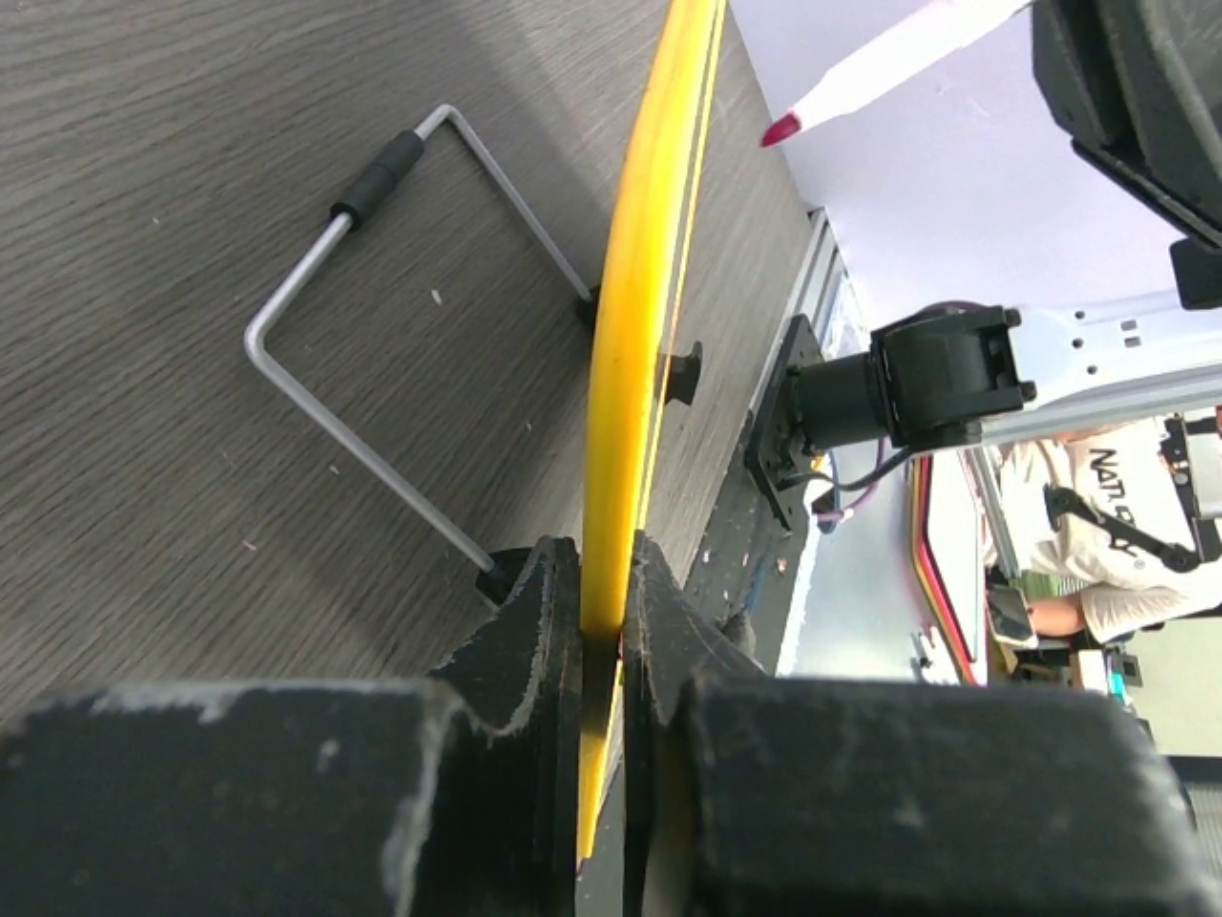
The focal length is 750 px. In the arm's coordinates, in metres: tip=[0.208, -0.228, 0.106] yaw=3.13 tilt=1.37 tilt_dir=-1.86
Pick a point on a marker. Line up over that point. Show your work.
Marker: pixel (944, 27)
Where the gripper would land: (307, 604)
Error right in the picture ≈ -0.011 m (as if seen from straight overhead; perspective puts the point's pixel right of the landing spot)
Error up in the picture ≈ 0.076 m
Picture right, in the arm's axes = (cos(yaw), sin(yaw)) = (cos(3.13), sin(3.13)) = (-1.000, 0.012)
Picture up, in the arm's axes = (-sin(yaw), cos(yaw)) = (-0.012, -1.000)
Move = error right × picture right + error up × picture up = -0.011 × (-1.000, 0.012) + 0.076 × (-0.012, -1.000) = (0.010, -0.076) m
Target = tip + move = (0.208, -0.228) + (0.010, -0.076) = (0.218, -0.304) m
Length of the move = √(0.010² + (-0.076)²) = 0.077 m
Lined up already (within 0.02 m)? 0.077 ≥ 0.02, so no
